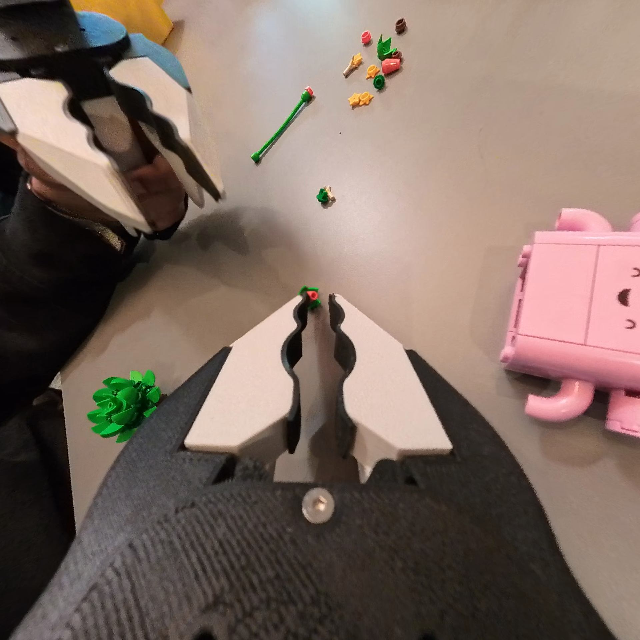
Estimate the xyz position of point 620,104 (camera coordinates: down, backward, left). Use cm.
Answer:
(-9.7, -12.1, -13.5)

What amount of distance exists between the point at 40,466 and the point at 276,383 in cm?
29.0

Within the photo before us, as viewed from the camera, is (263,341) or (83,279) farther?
(83,279)

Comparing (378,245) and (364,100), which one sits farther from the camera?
(364,100)

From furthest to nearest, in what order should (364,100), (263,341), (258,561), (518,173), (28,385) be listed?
(28,385), (364,100), (518,173), (263,341), (258,561)

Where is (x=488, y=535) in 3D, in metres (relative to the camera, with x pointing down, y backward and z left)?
(0.037, -0.046, -0.029)

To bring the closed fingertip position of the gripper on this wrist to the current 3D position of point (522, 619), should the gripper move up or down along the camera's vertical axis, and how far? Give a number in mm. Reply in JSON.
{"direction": "down", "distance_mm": 57}

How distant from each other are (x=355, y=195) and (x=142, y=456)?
17.2cm

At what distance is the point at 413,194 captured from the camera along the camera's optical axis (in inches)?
6.15

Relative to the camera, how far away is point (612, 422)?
3.22 inches

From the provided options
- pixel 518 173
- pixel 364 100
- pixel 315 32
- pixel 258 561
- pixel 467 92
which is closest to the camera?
pixel 258 561

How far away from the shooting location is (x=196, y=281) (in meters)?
0.23

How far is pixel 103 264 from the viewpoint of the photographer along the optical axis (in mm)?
257

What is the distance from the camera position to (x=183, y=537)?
0.05m

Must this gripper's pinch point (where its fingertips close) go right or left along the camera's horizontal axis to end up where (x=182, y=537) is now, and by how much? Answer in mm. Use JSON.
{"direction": "left", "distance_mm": 23}

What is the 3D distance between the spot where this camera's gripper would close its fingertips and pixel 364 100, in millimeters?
149

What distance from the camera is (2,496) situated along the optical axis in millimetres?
200

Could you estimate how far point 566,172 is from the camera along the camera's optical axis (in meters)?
0.12

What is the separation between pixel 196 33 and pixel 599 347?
56.6 cm

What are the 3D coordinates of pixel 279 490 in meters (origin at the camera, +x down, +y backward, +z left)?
(0.033, -0.052, 0.008)

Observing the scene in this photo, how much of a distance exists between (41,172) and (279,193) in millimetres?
139

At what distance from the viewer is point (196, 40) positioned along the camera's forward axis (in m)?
0.37

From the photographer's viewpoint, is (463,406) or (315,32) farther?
(315,32)

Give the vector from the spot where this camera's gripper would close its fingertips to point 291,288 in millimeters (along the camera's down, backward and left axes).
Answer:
(-6, -25, 19)

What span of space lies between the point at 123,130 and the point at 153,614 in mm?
215

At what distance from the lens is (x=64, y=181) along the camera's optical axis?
109 millimetres

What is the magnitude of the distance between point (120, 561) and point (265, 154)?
0.853 ft
